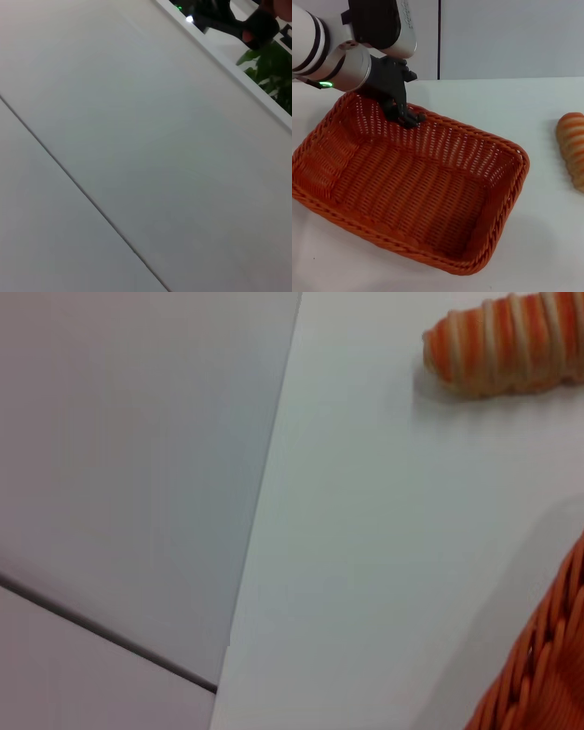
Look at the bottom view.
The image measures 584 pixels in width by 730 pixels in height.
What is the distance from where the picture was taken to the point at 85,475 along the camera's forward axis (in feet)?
0.77

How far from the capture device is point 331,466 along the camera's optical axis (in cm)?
37.6

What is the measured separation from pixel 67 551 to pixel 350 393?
0.24 m

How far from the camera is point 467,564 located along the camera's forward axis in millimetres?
312

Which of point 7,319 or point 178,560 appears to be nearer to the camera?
point 7,319

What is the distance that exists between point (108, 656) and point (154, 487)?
8.2 cm

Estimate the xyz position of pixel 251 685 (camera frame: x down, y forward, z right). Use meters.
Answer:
(0.099, 0.321, -0.023)

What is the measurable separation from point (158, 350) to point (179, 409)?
0.03 meters

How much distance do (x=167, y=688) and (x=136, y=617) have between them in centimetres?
4.6

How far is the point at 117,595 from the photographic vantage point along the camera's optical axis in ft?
0.82

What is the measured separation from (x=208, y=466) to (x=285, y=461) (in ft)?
0.26

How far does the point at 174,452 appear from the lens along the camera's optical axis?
0.29 meters

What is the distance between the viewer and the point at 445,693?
28.4 cm

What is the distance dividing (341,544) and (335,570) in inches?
0.68

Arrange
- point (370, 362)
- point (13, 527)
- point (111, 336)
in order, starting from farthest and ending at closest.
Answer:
point (370, 362) > point (111, 336) > point (13, 527)

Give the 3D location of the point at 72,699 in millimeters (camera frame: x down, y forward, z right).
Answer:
(75, 225, -87)

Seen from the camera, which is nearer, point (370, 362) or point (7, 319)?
point (7, 319)

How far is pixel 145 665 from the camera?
268mm

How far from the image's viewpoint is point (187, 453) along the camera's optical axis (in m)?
0.31

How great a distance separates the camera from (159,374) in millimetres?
286

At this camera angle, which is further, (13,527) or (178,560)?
(178,560)

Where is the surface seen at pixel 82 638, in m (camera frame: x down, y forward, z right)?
(0.052, 0.231, -0.085)

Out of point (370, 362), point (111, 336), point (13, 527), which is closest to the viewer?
point (13, 527)
